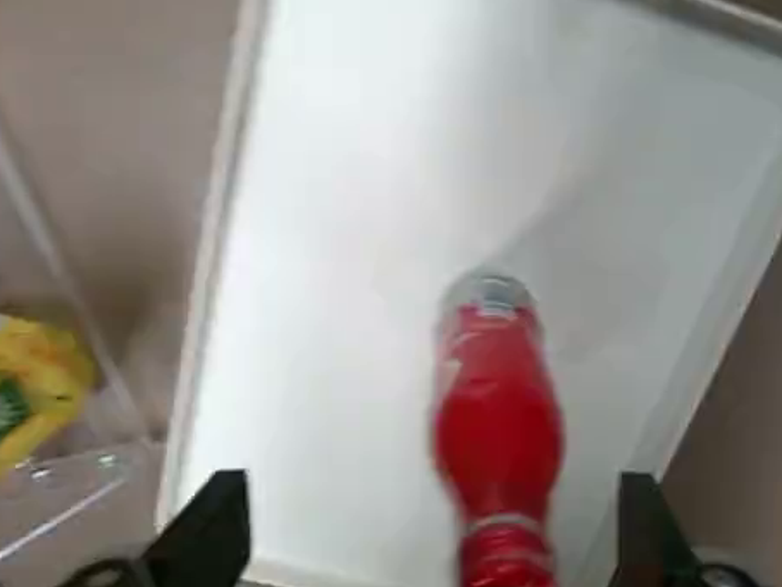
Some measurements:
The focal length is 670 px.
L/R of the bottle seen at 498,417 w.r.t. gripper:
Right
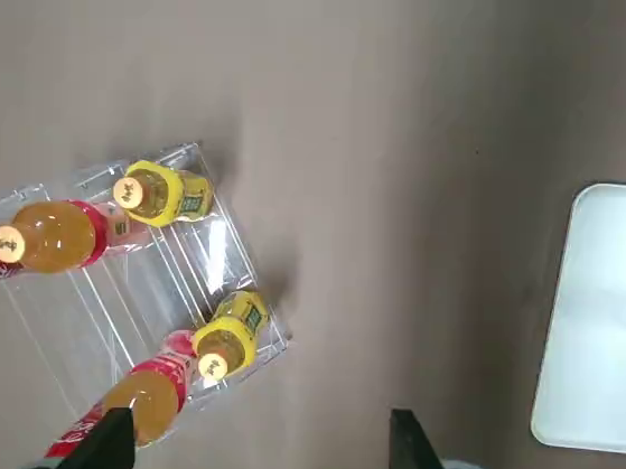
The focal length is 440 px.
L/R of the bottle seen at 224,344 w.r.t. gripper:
Left
